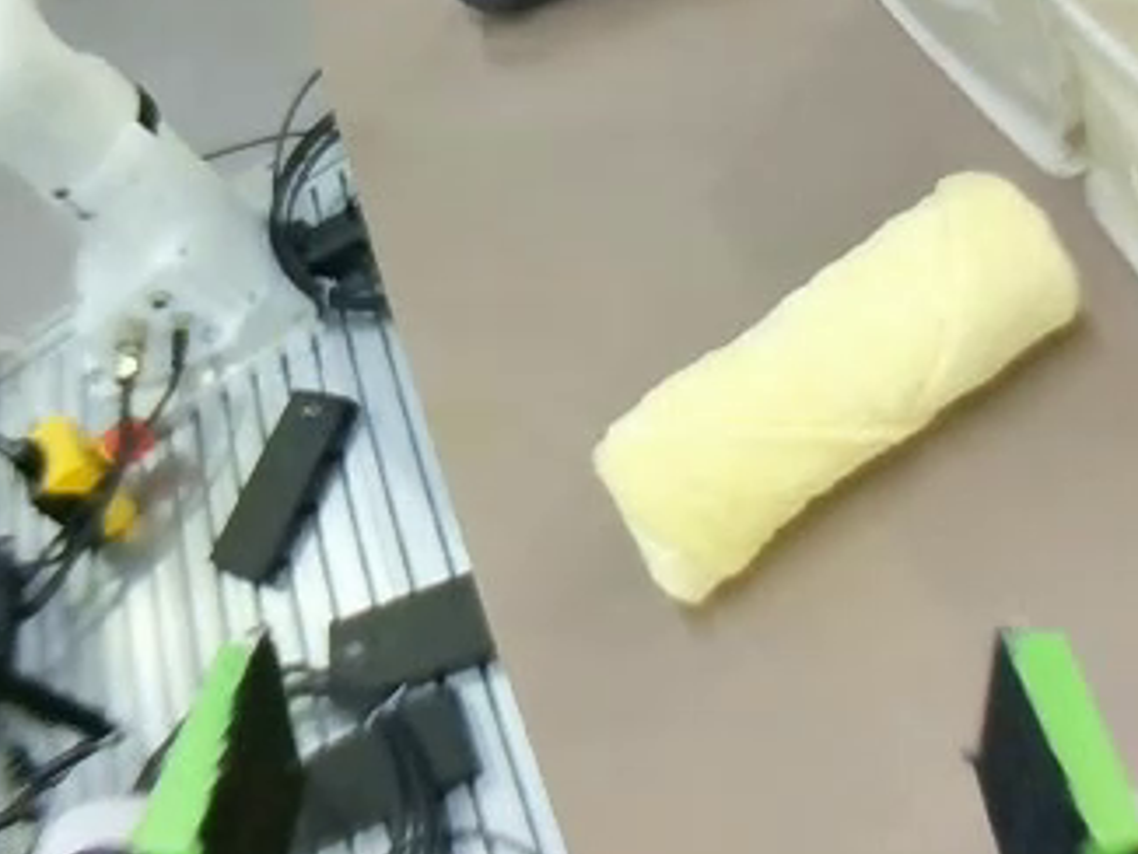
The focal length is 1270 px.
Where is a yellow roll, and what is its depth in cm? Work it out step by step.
Pixel: (908, 323)
Opposite edges: (631, 530), (1040, 218)
Size in pixels = √((1040 - 631)² + (530 - 218)²) = 514 px
Actual size ≈ 21.7 cm
Depth = focal length · actual size / size in pixels = 1270 · 21.7 / 514 = 53.6 cm
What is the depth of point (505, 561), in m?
0.616
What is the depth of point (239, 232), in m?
1.012
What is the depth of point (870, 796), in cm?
47.6
